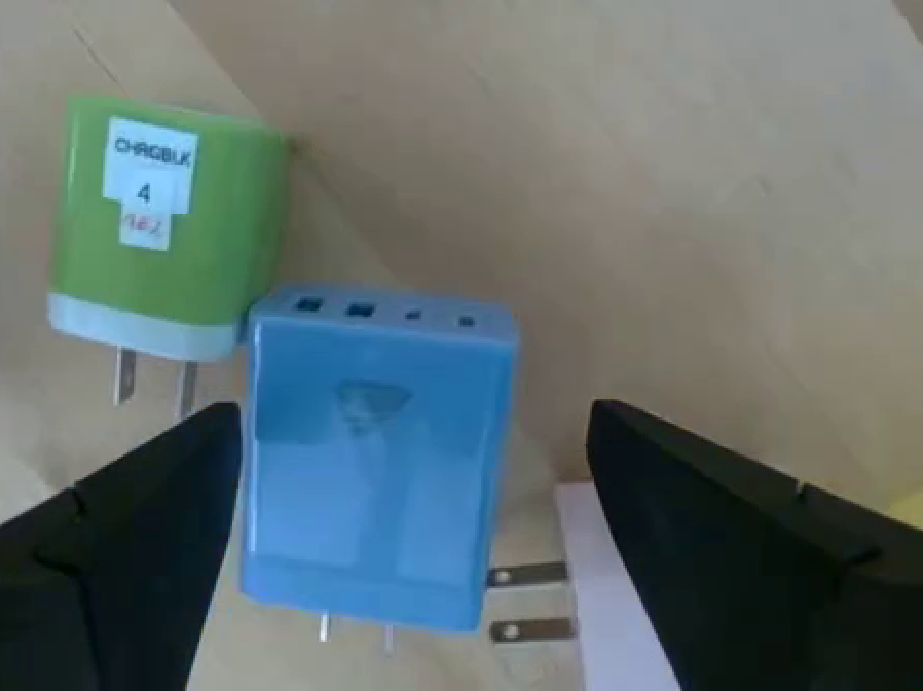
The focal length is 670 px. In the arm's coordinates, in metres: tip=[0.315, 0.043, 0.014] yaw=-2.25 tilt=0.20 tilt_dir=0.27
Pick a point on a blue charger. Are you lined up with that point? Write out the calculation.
Blue charger: at (375, 455)
Spot straight below the gripper: (428, 434)
Error right in the image ≈ -0.009 m
Error up in the image ≈ -0.002 m
Image right, in the arm's axes = (cos(yaw), sin(yaw)) = (cos(-2.25), sin(-2.25)) = (-0.628, -0.778)
Image up, in the arm's axes = (-sin(yaw), cos(yaw)) = (0.778, -0.628)
Move = error right · image right + error up · image up = -0.009 · (-0.628, -0.778) + (-0.002) · (0.778, -0.628) = (0.004, 0.008) m
Goal = tip + move = (0.315, 0.043) + (0.004, 0.008) = (0.319, 0.051) m
Distance to move = √(0.004² + 0.008²) = 0.009 m
Lined up (within 0.02 m)? 0.009 < 0.02, so yes
